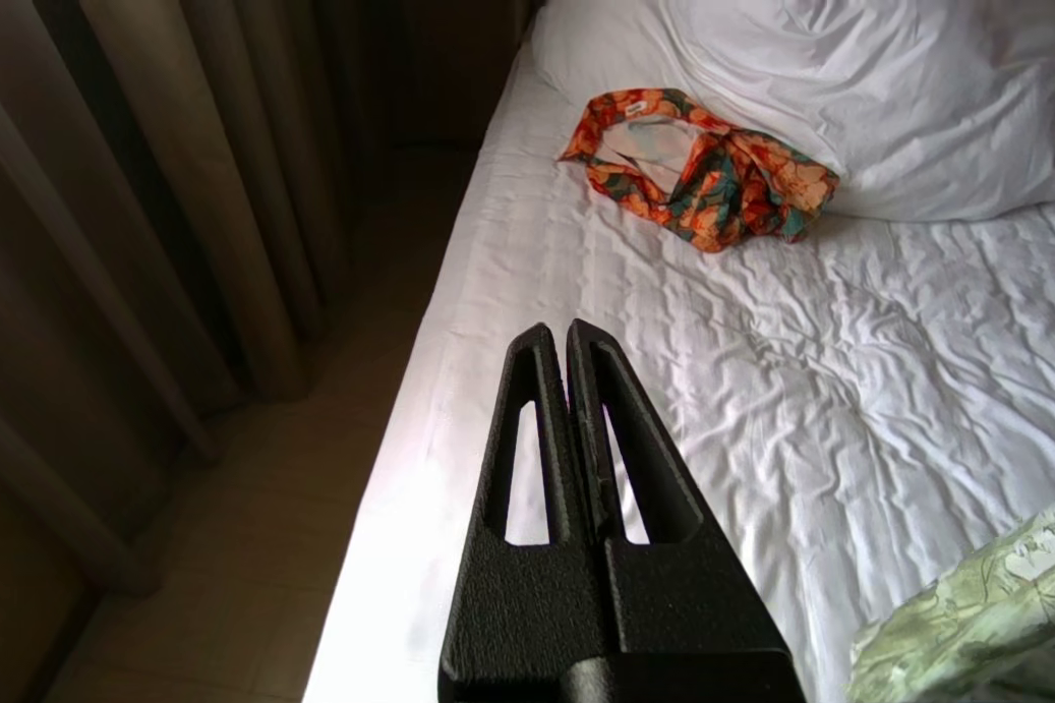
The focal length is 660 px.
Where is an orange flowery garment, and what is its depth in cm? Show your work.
Position in the image: (693, 171)
Edge pixels: (667, 227), (725, 121)
Span in the image = √((725 - 667)² + (227 - 121)²) = 121 px
True span ≈ 19.5 cm
Depth = focal length · true span / span in the image = 660 · 19.5 / 121 = 106.4 cm
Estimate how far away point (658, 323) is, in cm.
94.4
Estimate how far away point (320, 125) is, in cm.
174.0
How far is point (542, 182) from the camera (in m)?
1.16
